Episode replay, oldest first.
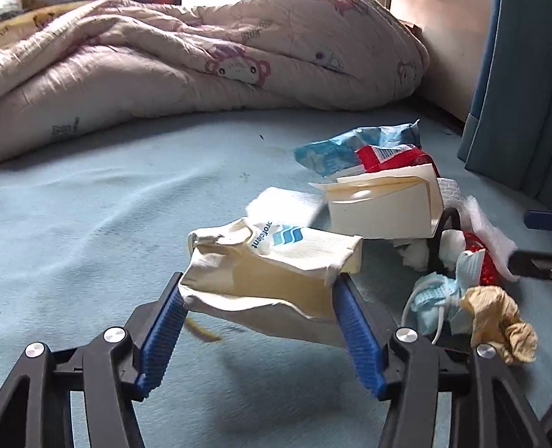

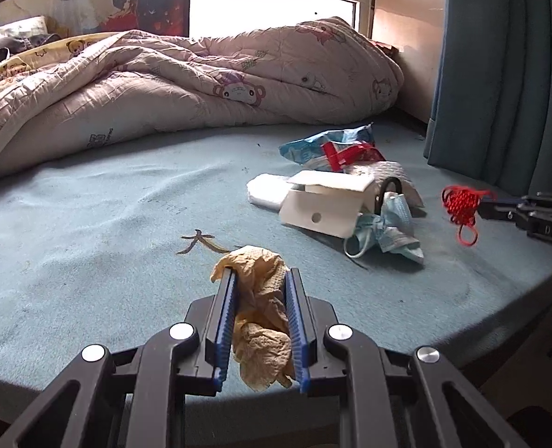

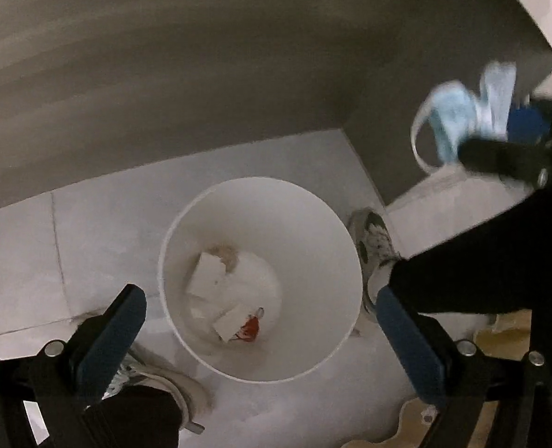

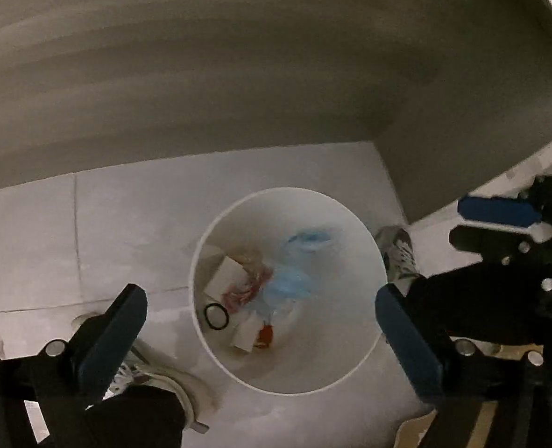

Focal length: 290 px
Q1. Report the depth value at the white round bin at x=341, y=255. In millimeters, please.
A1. 423

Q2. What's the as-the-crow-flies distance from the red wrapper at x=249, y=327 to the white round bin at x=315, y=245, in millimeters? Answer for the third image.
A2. 221

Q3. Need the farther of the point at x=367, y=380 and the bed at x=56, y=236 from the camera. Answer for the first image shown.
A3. bed at x=56, y=236

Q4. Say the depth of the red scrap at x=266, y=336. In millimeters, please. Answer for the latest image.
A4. 526

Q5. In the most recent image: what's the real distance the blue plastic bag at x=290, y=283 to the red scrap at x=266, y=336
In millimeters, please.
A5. 115

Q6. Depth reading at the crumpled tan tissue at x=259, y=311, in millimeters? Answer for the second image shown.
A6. 112

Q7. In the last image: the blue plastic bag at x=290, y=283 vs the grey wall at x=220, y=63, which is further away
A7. blue plastic bag

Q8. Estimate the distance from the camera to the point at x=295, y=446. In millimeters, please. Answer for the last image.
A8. 486

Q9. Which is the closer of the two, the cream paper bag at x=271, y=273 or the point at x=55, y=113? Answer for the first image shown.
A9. cream paper bag at x=271, y=273

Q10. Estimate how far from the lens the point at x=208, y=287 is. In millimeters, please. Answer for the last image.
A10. 500

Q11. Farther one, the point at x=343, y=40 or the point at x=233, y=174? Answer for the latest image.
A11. point at x=233, y=174

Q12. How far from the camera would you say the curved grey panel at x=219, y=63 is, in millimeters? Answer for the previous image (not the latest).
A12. 412

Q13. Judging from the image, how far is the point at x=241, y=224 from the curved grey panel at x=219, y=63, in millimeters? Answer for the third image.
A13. 271

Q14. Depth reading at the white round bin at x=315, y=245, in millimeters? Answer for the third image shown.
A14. 431

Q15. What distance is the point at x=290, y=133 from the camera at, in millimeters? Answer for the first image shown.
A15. 396

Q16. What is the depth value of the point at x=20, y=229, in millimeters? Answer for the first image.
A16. 185

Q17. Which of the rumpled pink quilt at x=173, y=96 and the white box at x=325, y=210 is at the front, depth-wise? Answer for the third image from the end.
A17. white box

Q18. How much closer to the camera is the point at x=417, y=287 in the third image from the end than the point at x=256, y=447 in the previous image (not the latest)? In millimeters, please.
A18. 251

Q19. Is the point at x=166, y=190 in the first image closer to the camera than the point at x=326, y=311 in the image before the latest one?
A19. Yes.

